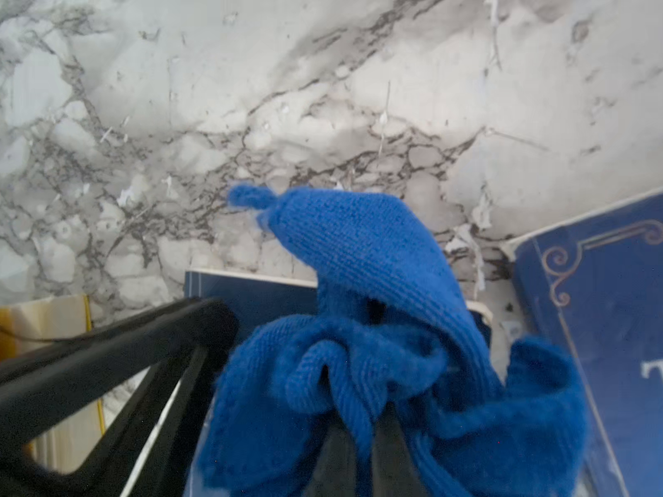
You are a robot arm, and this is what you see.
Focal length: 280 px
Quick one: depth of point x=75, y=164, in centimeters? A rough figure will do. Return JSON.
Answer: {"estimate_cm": 17}
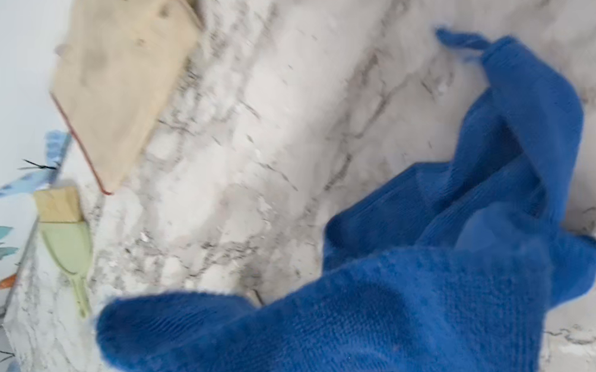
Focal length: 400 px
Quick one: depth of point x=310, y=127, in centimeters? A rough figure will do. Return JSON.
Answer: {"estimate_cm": 25}
